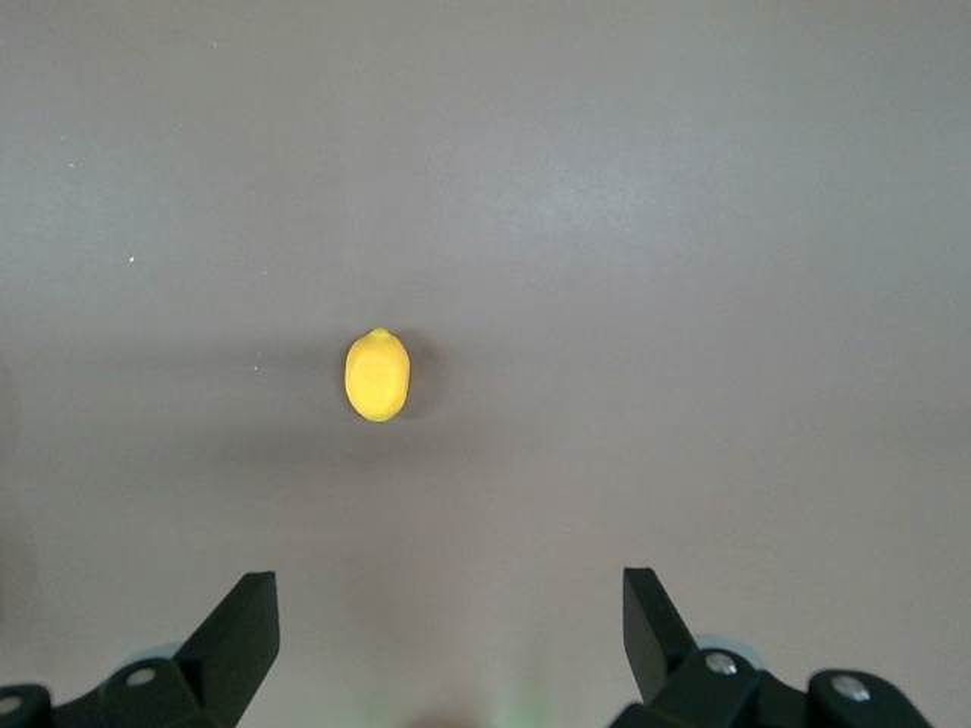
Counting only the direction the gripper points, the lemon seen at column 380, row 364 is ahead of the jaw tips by 39.7 centimeters.
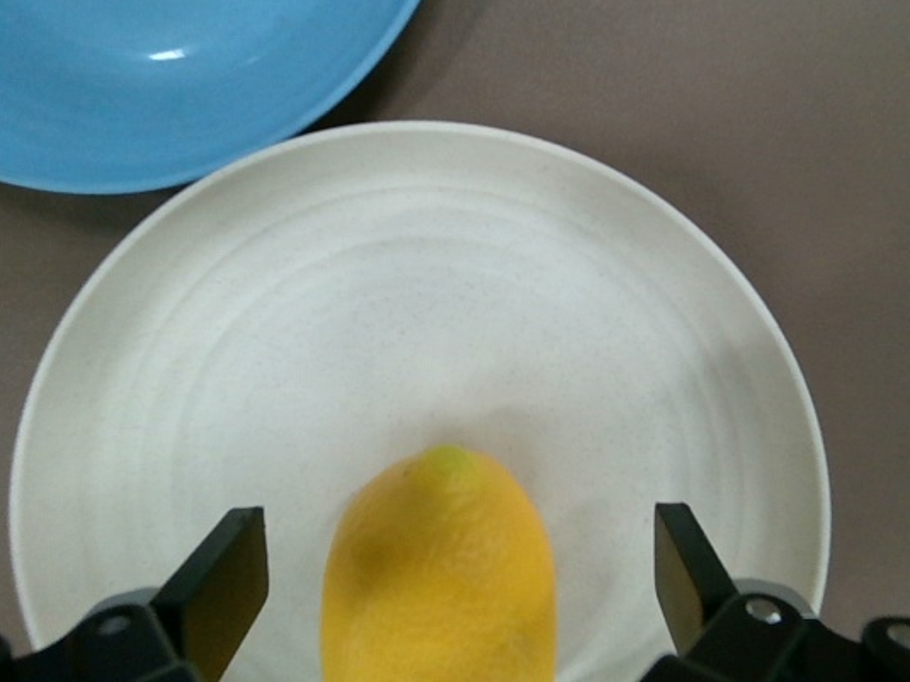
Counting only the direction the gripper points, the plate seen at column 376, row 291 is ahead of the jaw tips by 3.8 centimeters.
